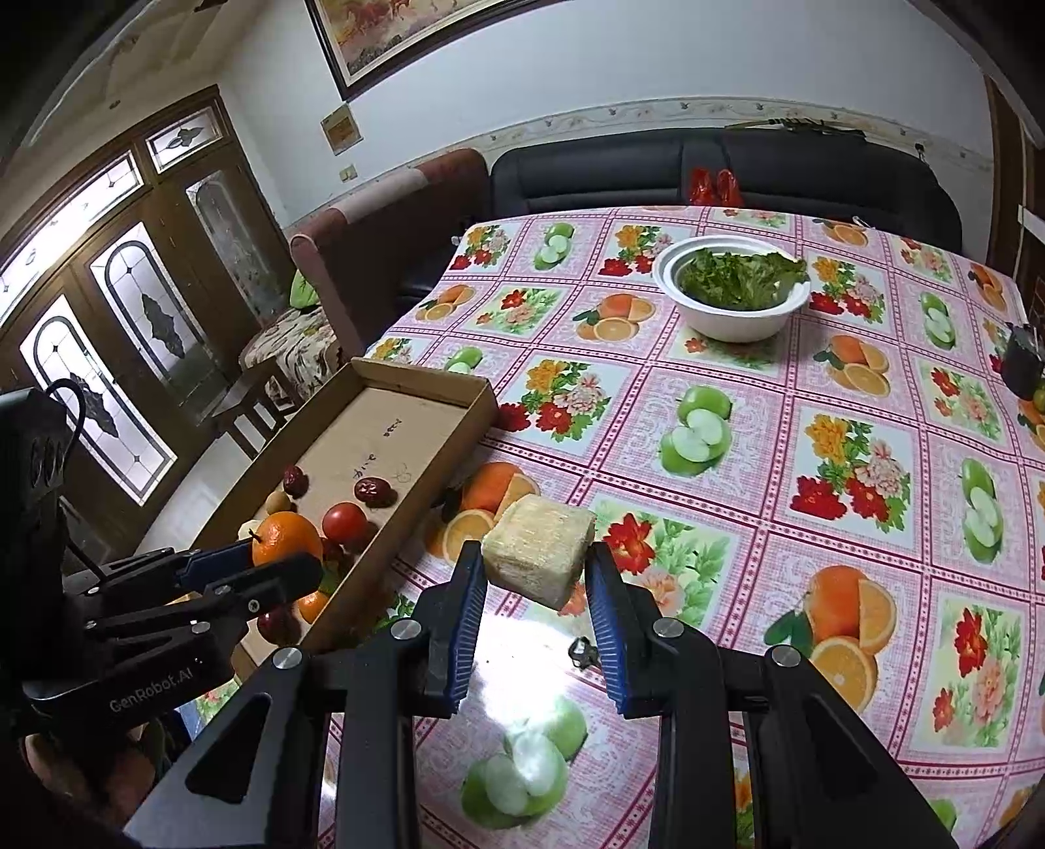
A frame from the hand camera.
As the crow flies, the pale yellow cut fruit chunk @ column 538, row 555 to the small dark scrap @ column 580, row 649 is 12.3 cm.
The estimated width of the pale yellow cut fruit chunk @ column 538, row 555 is 2.8 cm.
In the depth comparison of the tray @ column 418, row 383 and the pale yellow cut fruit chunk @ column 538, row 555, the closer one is the pale yellow cut fruit chunk.
